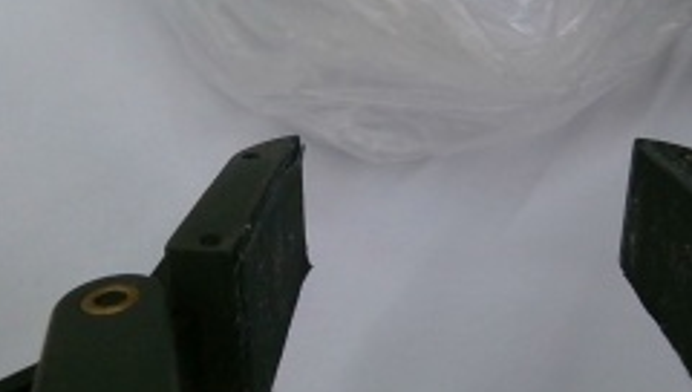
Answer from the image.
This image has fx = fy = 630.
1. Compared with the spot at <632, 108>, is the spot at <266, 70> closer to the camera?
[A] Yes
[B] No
[A] Yes
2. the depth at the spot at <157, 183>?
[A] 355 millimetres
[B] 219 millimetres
[B] 219 millimetres
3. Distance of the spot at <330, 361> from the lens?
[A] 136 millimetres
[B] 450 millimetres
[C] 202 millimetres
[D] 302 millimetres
[C] 202 millimetres
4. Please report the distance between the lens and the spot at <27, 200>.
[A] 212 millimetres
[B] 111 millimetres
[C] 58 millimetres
[A] 212 millimetres
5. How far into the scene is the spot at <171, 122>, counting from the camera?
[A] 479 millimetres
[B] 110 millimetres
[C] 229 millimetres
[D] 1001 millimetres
[C] 229 millimetres
